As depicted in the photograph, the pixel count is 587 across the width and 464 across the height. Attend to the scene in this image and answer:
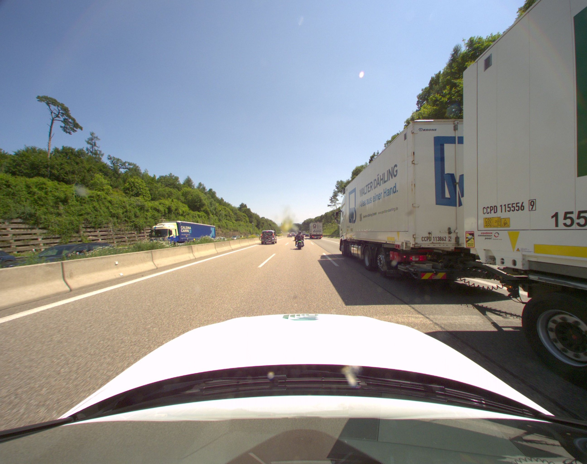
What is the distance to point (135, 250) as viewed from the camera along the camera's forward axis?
9.92 metres

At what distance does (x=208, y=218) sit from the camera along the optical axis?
7339 centimetres

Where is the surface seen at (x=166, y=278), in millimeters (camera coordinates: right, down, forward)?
(-4558, 1631, 7605)

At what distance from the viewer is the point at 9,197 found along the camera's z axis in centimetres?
2290

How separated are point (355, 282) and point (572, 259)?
4.57 m

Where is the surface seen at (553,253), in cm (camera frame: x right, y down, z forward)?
(264, 23, 226)

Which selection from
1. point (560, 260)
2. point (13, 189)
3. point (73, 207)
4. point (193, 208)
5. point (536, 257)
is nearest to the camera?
point (560, 260)

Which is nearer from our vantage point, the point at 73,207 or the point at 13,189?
the point at 13,189

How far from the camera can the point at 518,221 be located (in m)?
2.62

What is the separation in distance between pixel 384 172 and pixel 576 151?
4.68m

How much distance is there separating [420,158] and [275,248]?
55.5 ft

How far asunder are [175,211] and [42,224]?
2807cm

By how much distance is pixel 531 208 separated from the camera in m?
2.45

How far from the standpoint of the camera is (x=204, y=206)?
73.0 meters

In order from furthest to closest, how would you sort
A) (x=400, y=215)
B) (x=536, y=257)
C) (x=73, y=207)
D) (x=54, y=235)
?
(x=73, y=207), (x=54, y=235), (x=400, y=215), (x=536, y=257)

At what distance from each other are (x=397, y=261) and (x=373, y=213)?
2198 millimetres

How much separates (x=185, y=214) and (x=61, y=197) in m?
30.9

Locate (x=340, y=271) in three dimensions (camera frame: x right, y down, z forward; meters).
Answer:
(1.66, 1.52, 8.38)

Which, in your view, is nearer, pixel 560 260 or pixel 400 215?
pixel 560 260

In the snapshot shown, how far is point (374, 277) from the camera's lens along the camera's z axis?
7.12m

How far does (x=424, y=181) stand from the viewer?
4554 mm

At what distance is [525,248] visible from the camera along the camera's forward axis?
2.54 meters

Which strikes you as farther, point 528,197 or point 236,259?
point 236,259
